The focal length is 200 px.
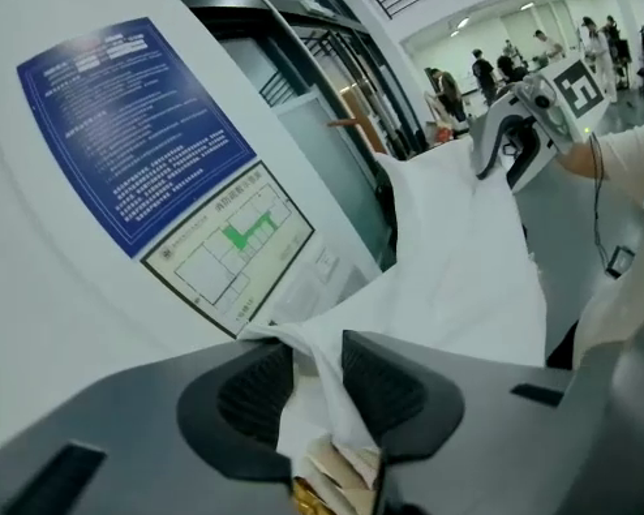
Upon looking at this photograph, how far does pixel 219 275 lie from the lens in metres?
0.317

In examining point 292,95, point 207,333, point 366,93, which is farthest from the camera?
point 366,93

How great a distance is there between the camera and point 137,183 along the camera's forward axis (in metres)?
0.217

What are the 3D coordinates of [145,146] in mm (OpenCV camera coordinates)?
(-282, -169, 218)

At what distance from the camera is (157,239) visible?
24.4cm

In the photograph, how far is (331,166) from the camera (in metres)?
1.154

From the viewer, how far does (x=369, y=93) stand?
5.097 ft

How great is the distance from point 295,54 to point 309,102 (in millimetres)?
369

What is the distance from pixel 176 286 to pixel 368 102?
85.88 inches

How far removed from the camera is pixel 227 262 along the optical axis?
327mm

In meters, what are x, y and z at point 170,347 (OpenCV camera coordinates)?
(-0.234, 0.146, 0.252)

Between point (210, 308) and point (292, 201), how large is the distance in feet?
0.927

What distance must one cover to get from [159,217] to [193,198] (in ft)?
0.207

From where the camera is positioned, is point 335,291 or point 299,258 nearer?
point 299,258

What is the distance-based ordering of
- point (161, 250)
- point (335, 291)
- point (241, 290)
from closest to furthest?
point (161, 250) → point (241, 290) → point (335, 291)

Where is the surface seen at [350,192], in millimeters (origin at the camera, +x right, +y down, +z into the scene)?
(191, -439, 1276)

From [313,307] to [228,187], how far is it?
0.325 metres

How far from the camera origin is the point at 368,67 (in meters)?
1.829

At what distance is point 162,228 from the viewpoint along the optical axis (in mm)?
249

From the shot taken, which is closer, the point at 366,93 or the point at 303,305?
the point at 303,305

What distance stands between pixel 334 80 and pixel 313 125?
28.03 inches

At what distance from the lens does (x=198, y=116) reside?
0.276m

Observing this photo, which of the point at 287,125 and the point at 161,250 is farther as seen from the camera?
the point at 287,125
